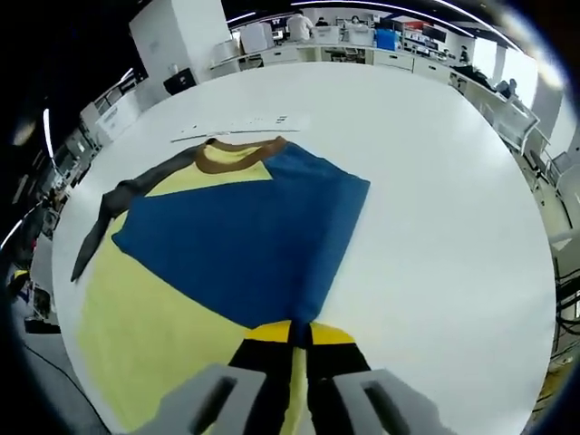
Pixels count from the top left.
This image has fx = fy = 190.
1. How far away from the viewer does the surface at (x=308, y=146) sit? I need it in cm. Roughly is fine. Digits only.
21
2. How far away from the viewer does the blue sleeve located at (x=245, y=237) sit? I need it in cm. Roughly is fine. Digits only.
15
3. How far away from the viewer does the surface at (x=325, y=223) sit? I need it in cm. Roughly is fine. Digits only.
14
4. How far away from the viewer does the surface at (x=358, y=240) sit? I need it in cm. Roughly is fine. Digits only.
14
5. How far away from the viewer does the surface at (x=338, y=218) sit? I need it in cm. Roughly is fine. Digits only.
14
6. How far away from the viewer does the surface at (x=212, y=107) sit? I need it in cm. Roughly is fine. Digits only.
37
